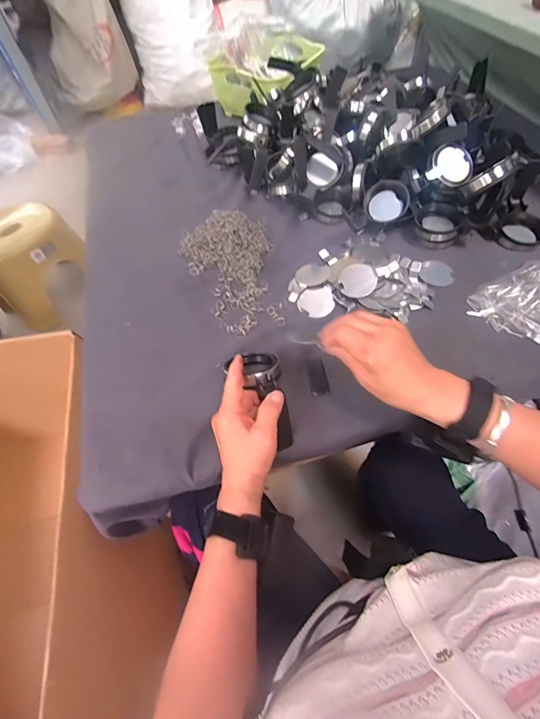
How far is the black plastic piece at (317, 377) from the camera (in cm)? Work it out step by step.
Endpoints: (314, 358), (321, 395)
Physical size: about 5.0 cm
Size in the image = sqrt((321 - 314)^2 + (395 - 358)^2) = 38 px
Focal length: about 350 px
Depth = focal length * physical size / size in the image = 350 * 5.0 / 38 = 46.1 cm
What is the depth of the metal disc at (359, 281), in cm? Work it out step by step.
Endpoints: (337, 280), (377, 280)
Physical size: about 6.0 cm
Size in the image = 377 - 337 = 40 px
Depth = focal length * physical size / size in the image = 350 * 6.0 / 40 = 52.5 cm
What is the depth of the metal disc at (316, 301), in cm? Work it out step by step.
Endpoints: (296, 302), (335, 302)
Physical size: about 6.0 cm
Size in the image = 335 - 296 = 39 px
Depth = focal length * physical size / size in the image = 350 * 6.0 / 39 = 53.8 cm
